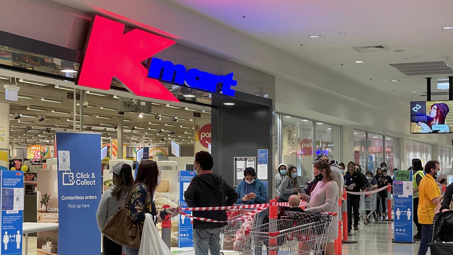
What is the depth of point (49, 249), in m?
7.875
